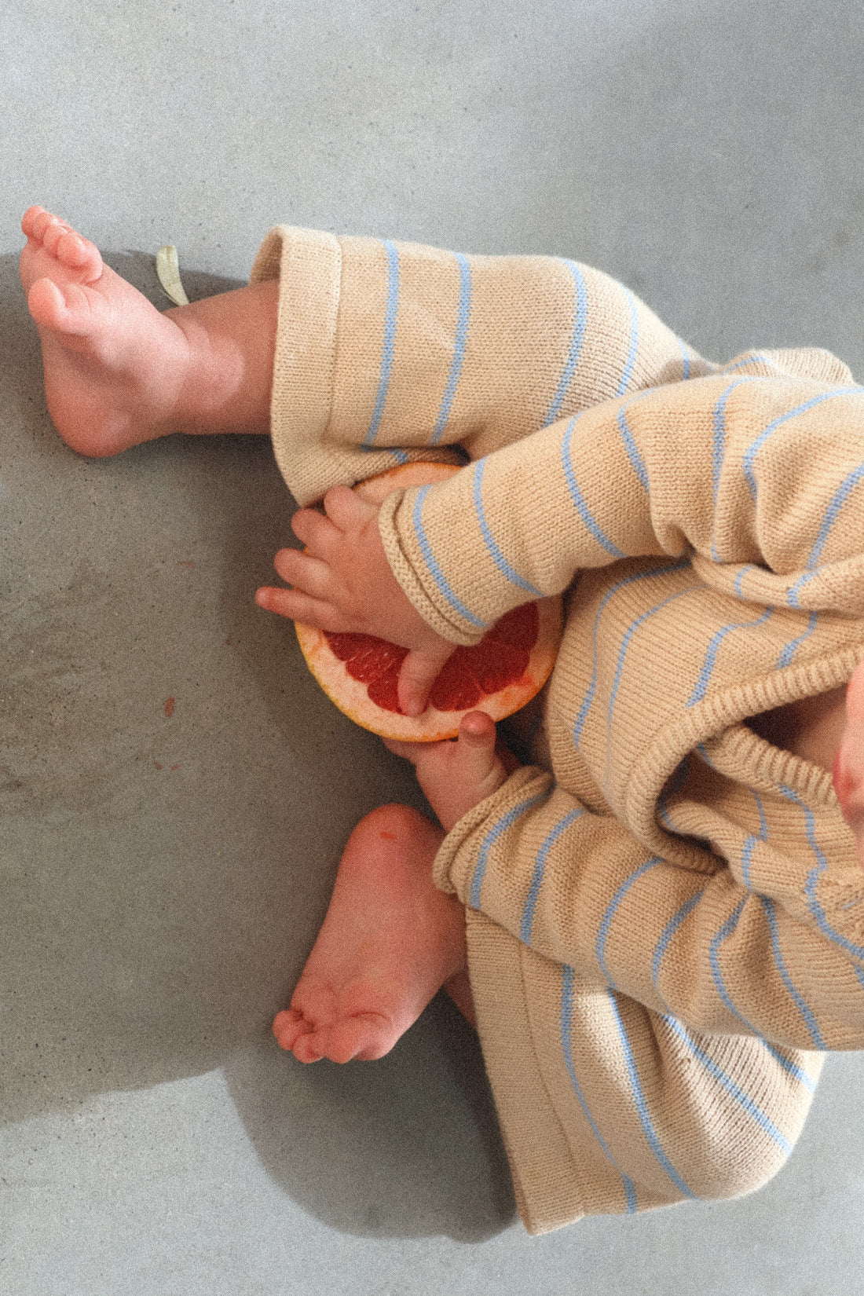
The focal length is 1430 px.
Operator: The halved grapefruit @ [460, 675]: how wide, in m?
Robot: Something like 0.114 metres.
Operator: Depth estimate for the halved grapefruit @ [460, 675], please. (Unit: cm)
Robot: Its depth is about 59.2 centimetres.
